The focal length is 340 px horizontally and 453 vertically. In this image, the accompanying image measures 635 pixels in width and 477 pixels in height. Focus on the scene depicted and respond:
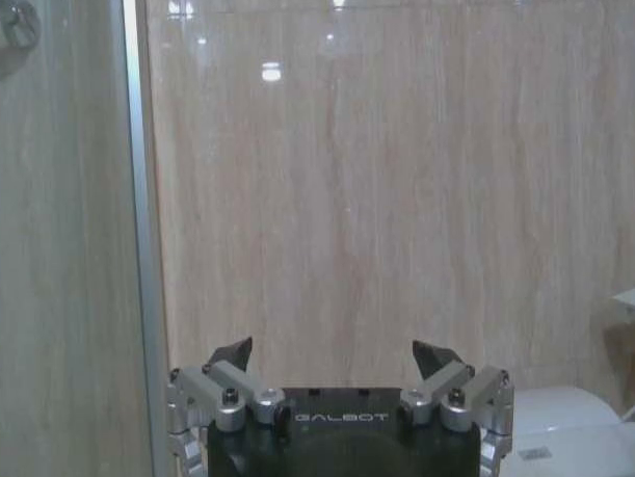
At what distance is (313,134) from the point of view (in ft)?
2.22

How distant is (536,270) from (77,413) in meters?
0.92

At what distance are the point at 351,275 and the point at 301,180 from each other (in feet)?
0.57

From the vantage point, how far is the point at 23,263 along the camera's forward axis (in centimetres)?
61.0

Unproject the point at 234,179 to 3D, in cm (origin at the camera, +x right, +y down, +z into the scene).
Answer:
(-16.4, -8.8, 67.0)

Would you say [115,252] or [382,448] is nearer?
[382,448]

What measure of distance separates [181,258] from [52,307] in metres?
0.23

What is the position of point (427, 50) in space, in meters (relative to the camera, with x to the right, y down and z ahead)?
(0.228, -0.291, 0.693)

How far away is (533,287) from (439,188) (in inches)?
10.11

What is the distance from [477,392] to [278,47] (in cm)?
65.6

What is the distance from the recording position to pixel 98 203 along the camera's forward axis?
61.8 cm

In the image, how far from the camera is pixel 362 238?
67.9 centimetres

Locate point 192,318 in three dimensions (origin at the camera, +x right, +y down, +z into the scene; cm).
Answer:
(-24.3, 11.7, 65.8)

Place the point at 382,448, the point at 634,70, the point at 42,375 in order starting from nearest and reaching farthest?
the point at 382,448, the point at 42,375, the point at 634,70

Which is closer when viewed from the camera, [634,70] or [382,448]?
[382,448]

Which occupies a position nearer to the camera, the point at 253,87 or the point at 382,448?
the point at 382,448

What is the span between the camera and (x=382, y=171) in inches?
26.87

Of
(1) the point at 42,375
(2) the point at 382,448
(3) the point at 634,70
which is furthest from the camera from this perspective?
(3) the point at 634,70

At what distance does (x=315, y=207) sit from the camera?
0.68 metres

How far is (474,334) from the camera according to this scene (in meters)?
0.69

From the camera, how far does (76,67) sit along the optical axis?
2.028 ft

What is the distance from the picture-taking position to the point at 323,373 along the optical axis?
26.43 inches

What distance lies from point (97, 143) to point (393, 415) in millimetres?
662
